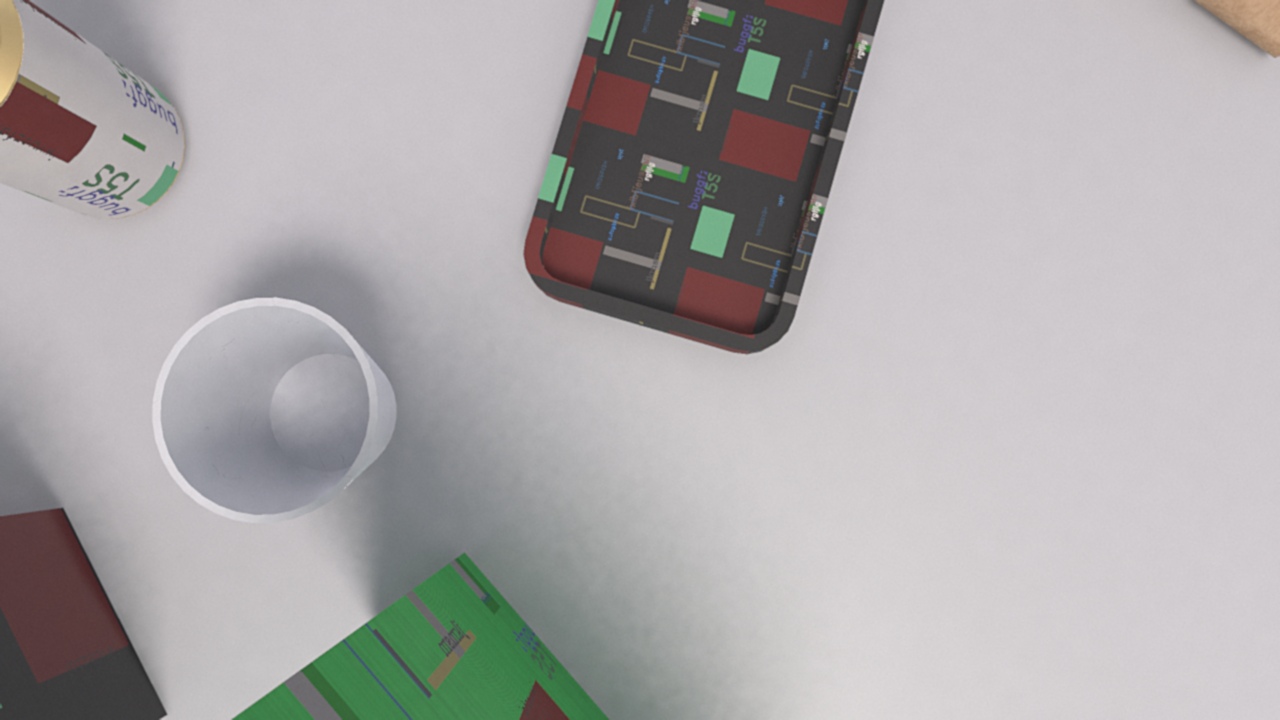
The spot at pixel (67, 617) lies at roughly 15 inches from the camera.
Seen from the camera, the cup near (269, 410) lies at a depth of 17 inches.
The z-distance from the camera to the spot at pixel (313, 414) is 17 inches.
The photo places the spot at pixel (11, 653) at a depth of 14 inches.
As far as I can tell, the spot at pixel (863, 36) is 17 inches from the camera.
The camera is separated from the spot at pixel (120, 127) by 15 inches.
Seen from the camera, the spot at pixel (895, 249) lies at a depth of 17 inches.
